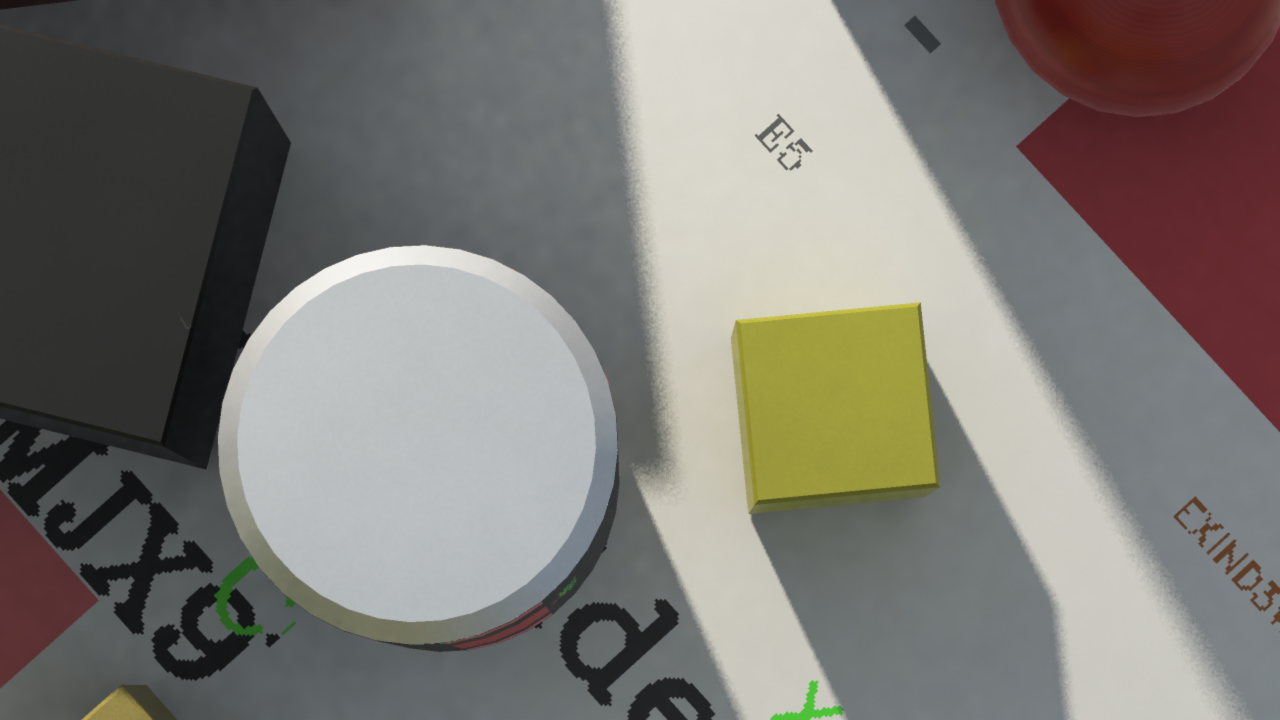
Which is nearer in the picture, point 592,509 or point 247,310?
point 592,509

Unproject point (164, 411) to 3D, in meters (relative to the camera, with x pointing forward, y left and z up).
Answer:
(0.687, 0.093, -0.010)

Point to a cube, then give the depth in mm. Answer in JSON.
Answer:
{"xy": [834, 408], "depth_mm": 720}

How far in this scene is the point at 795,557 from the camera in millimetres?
756

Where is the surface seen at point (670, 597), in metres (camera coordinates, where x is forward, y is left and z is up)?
(0.755, -0.007, -0.051)

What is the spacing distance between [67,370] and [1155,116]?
0.243 meters

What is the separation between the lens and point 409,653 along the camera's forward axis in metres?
0.753

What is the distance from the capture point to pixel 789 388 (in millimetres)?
721

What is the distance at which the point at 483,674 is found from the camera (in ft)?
2.471

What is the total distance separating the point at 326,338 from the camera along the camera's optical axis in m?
0.649

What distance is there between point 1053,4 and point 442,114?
13.7 centimetres

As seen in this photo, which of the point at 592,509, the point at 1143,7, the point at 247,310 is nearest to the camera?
the point at 592,509

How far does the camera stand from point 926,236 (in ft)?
2.501

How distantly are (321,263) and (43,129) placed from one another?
0.088 metres

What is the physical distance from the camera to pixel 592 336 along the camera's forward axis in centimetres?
76.0

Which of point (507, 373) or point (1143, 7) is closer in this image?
point (507, 373)

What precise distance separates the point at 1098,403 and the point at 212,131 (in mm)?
202

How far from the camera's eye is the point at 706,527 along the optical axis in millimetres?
756
